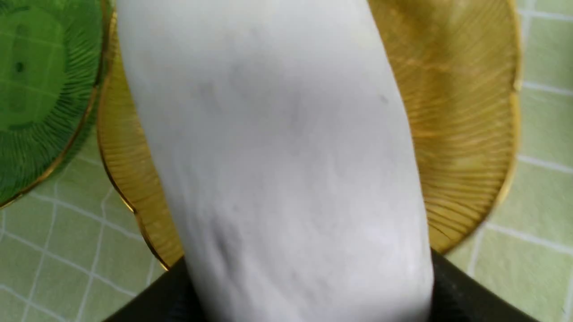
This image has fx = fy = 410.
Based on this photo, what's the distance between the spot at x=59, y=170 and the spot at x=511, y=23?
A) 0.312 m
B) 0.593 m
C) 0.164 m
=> A
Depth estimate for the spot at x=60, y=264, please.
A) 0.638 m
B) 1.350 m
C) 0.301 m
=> C
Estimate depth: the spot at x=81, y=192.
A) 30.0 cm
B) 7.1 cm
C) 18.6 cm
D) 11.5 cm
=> A
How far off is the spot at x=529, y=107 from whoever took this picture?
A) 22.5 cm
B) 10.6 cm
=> A
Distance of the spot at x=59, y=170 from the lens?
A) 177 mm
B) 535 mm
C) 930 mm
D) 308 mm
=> D
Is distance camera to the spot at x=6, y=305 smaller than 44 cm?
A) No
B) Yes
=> B
